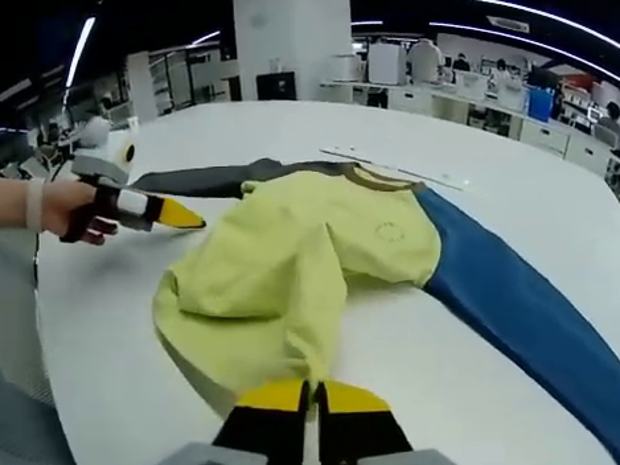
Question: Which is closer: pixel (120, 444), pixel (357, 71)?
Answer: pixel (120, 444)

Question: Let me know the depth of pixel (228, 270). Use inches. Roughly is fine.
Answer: about 9 inches

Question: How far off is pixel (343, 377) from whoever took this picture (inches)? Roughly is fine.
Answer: about 7 inches

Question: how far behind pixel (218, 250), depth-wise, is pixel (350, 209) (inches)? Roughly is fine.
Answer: about 4 inches

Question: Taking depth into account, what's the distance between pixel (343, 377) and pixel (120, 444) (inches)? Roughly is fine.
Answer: about 7 inches

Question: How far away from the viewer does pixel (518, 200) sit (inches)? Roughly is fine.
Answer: about 14 inches

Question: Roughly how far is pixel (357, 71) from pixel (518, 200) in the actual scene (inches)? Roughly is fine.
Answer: about 97 inches

